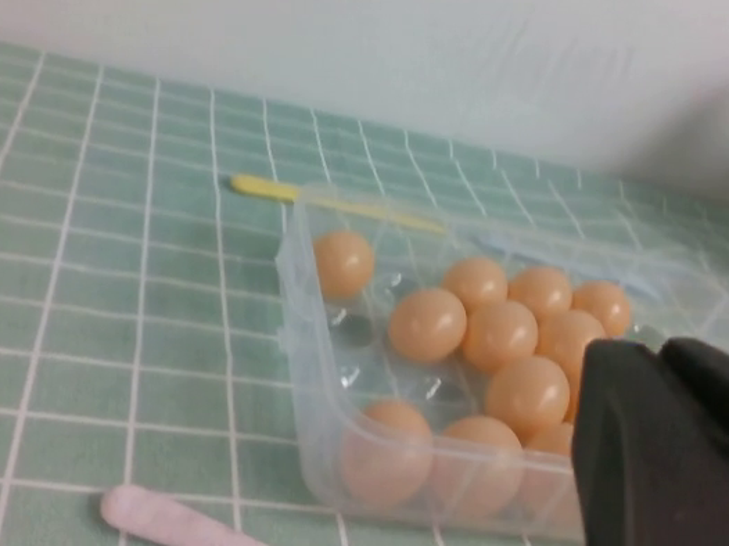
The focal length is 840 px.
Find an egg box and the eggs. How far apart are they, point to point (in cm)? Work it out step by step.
Egg box: pixel (309, 338), depth ≈ 40.9 cm
Eggs: pixel (427, 324), depth ≈ 48.7 cm
Offset across the image ≈ 6.7 cm
Depth offset = 48.7 - 40.9 = 7.8 cm
Distance = √(offset across the image² + depth offset²) = √(6.7² + 7.8²) = 10.3 cm
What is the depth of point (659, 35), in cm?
78.5
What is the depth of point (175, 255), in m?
0.550
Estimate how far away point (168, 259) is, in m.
0.543
